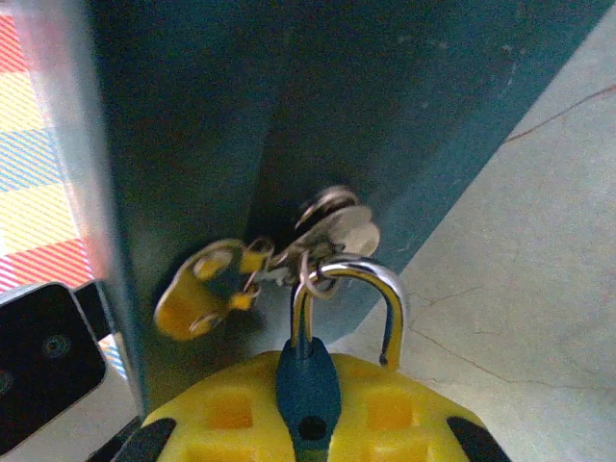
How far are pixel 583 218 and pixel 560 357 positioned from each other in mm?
31

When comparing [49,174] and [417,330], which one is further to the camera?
[49,174]

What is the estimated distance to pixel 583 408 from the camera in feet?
0.255

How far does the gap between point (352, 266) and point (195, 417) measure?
0.037 metres

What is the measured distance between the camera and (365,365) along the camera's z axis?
3.24 inches

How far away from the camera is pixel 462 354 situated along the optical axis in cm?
10.1

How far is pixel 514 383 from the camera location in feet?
0.295

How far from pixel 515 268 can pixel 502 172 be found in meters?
0.021

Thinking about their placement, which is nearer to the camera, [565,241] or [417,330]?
[565,241]

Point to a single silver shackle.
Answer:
[389,288]

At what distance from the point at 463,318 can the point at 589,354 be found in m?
0.028

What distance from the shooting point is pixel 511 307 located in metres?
0.086

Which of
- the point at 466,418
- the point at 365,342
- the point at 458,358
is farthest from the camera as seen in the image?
the point at 365,342

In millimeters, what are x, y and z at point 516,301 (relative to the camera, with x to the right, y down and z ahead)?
(48, 16, 84)

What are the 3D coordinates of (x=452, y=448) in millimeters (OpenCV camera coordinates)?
(22, 31, 54)

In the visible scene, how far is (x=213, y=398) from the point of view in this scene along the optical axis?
0.069m

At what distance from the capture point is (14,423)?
0.116m

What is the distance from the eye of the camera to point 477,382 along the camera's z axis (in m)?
0.099
